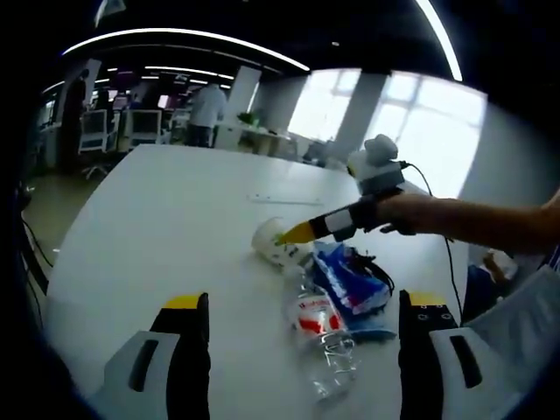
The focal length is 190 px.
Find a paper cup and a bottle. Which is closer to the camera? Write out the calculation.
Paper cup: pixel (289, 254), depth ~ 26.8 cm
Bottle: pixel (319, 336), depth ~ 15.3 cm
Comparison: 15.3 < 26.8
Closer: bottle
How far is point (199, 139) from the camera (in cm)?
221.5
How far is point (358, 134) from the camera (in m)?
2.84
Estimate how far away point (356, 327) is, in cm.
21.3
